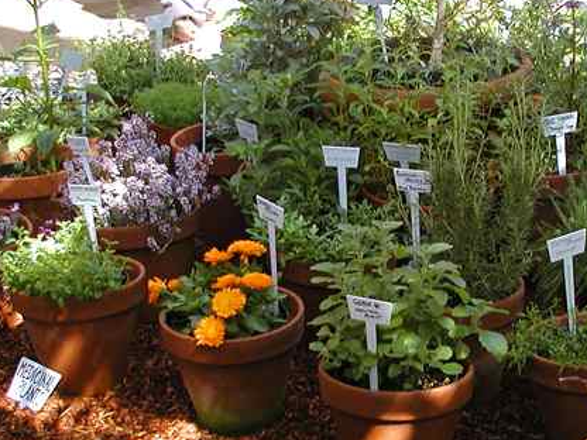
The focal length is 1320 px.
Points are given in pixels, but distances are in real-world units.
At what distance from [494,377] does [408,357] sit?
0.43m

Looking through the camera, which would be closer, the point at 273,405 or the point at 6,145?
the point at 273,405

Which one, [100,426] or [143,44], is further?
[143,44]

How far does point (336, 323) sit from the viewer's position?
115 inches

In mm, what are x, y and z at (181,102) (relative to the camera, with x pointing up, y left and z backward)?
(395, 375, -4491)

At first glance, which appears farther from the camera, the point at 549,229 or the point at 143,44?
the point at 143,44

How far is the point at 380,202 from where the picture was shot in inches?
150

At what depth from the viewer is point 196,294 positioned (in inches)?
129

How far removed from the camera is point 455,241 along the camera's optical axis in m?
3.32

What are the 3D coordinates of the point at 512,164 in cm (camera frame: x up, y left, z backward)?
(15, -57, -339)

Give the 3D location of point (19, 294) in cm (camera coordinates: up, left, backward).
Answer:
(-19, 69, -337)

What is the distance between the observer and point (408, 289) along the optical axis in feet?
9.71

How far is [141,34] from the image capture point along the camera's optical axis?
6311 millimetres

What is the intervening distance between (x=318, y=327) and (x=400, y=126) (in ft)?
2.12

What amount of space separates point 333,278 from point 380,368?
0.94 ft

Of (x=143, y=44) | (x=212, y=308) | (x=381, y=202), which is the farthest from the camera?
(x=143, y=44)

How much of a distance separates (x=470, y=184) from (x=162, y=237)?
916mm

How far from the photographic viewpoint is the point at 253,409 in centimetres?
320

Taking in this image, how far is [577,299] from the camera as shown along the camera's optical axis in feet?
11.1

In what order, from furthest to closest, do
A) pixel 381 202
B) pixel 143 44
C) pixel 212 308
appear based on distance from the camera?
1. pixel 143 44
2. pixel 381 202
3. pixel 212 308

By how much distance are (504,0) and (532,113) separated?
893 mm

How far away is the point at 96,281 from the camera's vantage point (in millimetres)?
3359

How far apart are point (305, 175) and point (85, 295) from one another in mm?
803
